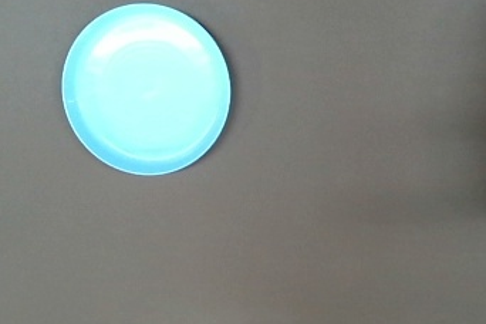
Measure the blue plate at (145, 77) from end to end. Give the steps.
Real size ~ 18.2 cm
Opposite edges: (146, 4), (146, 174)
Apparent size = 174 - 4 = 170 px
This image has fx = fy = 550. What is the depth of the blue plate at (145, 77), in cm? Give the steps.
Depth = focal length * real size / apparent size = 550 * 18.2 / 170 = 58.9 cm
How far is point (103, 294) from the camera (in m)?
0.66
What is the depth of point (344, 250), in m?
0.63
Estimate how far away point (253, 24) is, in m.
0.59
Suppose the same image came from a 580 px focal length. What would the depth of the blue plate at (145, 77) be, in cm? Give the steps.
Depth = focal length * real size / apparent size = 580 * 18.2 / 170 = 62.1 cm
